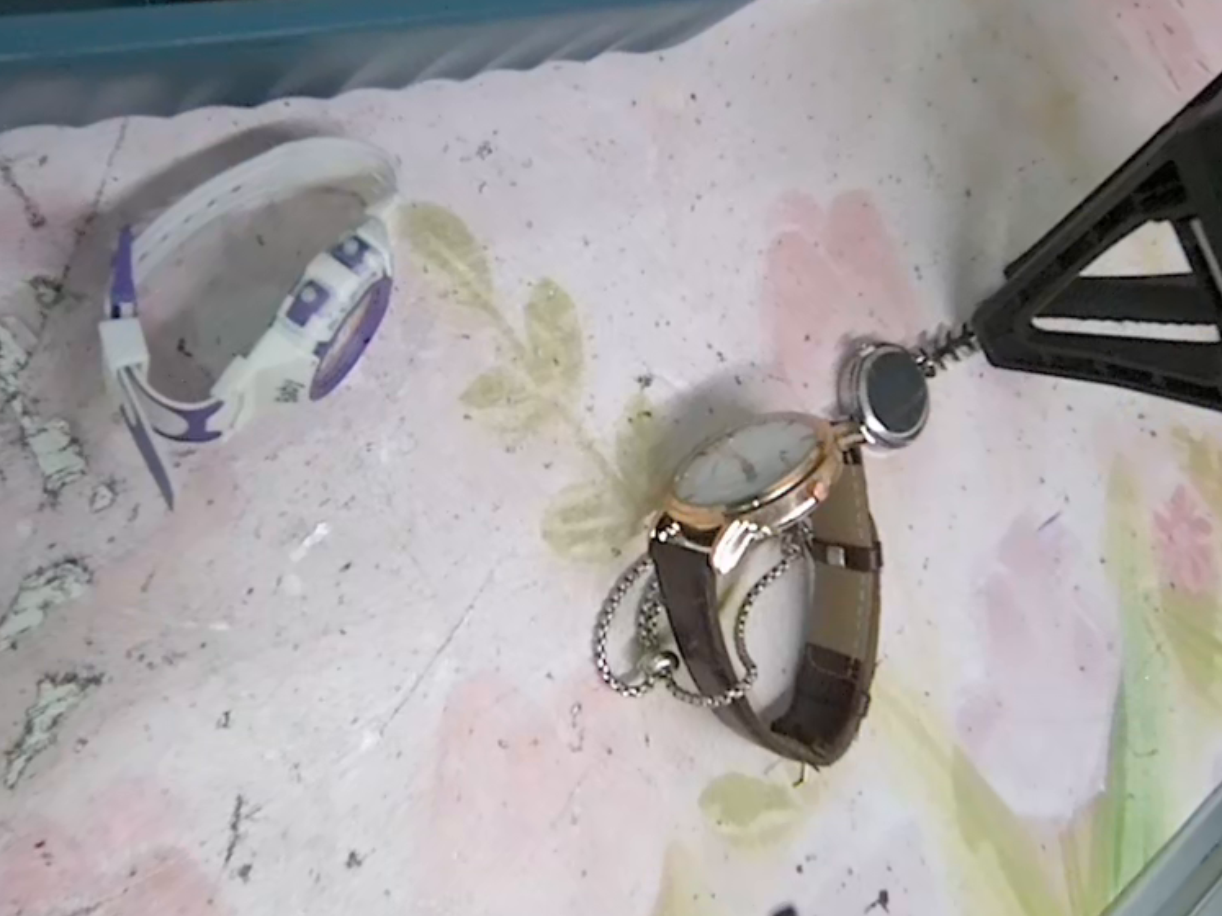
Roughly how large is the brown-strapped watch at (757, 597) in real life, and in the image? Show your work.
Actual size ~ 6.5 cm
Edges: (715, 708), (827, 420)
Apparent size = sqrt((827 - 715)**2 + (708 - 420)**2) = 309 px
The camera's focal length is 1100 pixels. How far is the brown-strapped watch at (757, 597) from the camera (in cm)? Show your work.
Depth = focal length * actual size / apparent size = 1100 * 6.5 / 309 = 23.1 cm
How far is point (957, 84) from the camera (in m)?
0.32
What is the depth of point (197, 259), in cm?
21.3
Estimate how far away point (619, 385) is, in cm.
25.2
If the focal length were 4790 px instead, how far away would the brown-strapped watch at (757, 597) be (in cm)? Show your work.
Depth = focal length * actual size / apparent size = 4790 * 6.5 / 309 = 100.8 cm
